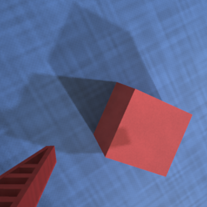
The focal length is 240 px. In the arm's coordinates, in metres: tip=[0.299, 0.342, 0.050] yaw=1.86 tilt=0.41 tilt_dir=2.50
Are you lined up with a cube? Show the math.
Cube: pixel (140, 130)
Where the gripper would land: (126, 143)
Error right in the picture ≈ 0.007 m
Error up in the picture ≈ 0.006 m
Picture right, in the arm's axes = (cos(yaw), sin(yaw)) = (cos(1.86), sin(1.86)) = (-0.285, 0.958)
Picture up, in the arm's axes = (-sin(yaw), cos(yaw)) = (-0.958, -0.285)
Move = error right × picture right + error up × picture up = 0.007 × (-0.285, 0.958) + 0.006 × (-0.958, -0.285) = (-0.008, 0.005) m
New position = tip + move = (0.299, 0.342) + (-0.008, 0.005) = (0.291, 0.347) m
Distance to move = √((-0.008)² + 0.005²) = 0.009 m
Lined up (within 0.02 m)? 0.009 < 0.02, so yes
